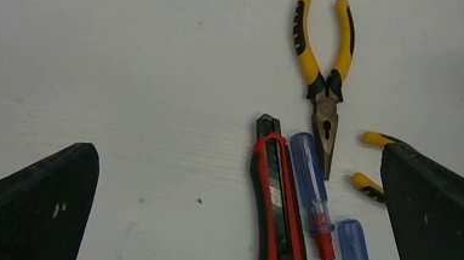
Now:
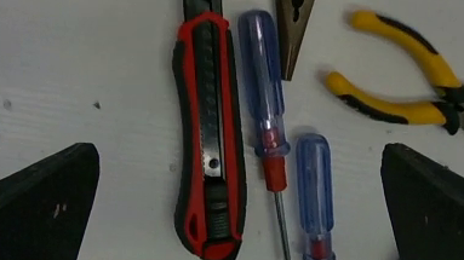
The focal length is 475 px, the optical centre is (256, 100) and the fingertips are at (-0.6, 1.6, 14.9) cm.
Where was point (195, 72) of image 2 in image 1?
[266, 172]
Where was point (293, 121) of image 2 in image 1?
[334, 212]
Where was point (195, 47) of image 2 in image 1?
[265, 155]
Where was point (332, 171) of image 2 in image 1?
[366, 245]
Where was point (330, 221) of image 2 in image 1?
out of view
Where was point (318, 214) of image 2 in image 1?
out of view
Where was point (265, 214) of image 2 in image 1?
out of view
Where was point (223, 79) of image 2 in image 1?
[285, 177]
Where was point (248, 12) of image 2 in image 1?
[297, 134]
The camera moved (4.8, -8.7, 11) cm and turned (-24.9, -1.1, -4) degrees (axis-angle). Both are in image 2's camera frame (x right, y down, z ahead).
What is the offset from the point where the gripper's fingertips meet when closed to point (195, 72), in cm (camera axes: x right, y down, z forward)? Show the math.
In image 1: (266, 172)
Lens distortion: small
Corrected for the turn = (266, 172) rotated by (24.9, 1.1, 4) degrees = (278, -38)
Disparity in y = -38 - 72 = -110 px
Pixels from centre = -38 - 100 = -138 px
Depth = (focal length · move down - pixels from centre · move ahead) / disparity = (475 · (-8.7) - (-138) · 11) / (-110) = (-4132.5 - (-1518)) / (-110) = -2614.5 / (-110) = 23.8 cm
Right of the camera = (x - centre x) · depth / focal length = (195 - 256) · 23.8 / 475 = -3.1 cm
Down from the camera = (y - centre y) · depth / focal length = (72 - 100) · 23.8 / 475 = -1.4 cm
From the fingertips = (right, down, depth) - fingertips = (-3.1, -1.4, 23.8) - (-0.6, 1.6, 14.9) = (-2.5, -3.0, 8.9) cm
If I closed now, would that point be between the fingertips? no
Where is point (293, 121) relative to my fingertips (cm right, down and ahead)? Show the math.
In image 1: (334, 212)
Lens distortion: small
Corrected for the turn = (334, 212) rotated by (24.9, 1.1, 4) degrees = (342, 8)
Disparity in y = 8 - 121 = -113 px
Pixels from centre = 8 - 100 = -92 px
Depth = (focal length · move down - pixels from centre · move ahead) / disparity = (475 · (-8.7) - (-92) · 11) / (-113) = (-4132.5 - (-1012)) / (-113) = -3120.5 / (-113) = 27.6 cm
Right of the camera = (x - centre x) · depth / focal length = (293 - 256) · 27.6 / 475 = 2.1 cm
Down from the camera = (y - centre y) · depth / focal length = (121 - 100) · 27.6 / 475 = 1.2 cm
From the fingertips = (right, down, depth) - fingertips = (2.1, 1.2, 27.6) - (-0.6, 1.6, 14.9) = (2.7, -0.4, 12.7) cm
If I closed now, would that point be between the fingertips? no
